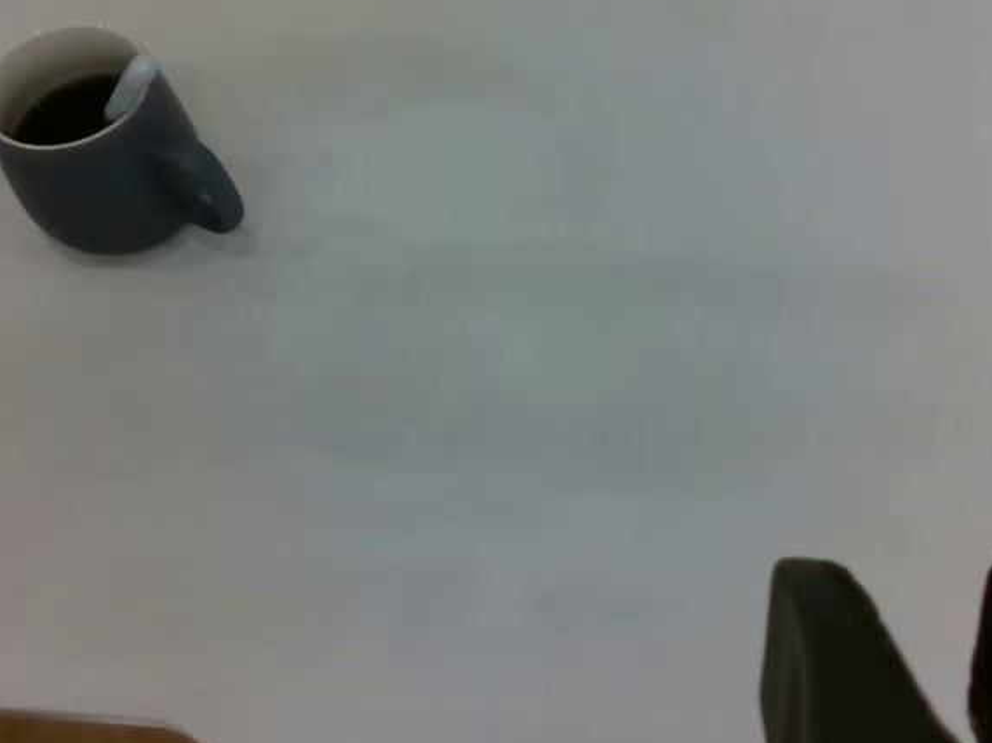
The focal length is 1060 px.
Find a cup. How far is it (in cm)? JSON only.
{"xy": [91, 187], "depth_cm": 56.4}
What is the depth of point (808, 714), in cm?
9.3
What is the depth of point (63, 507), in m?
0.556
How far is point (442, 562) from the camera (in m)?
0.544
